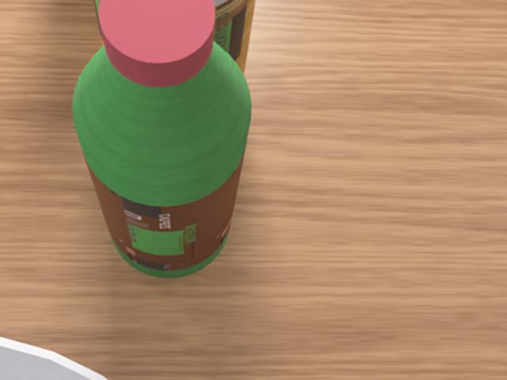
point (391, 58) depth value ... 399 mm
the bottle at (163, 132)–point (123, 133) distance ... 13 mm
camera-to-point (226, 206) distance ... 285 mm
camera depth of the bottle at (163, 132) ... 216 mm
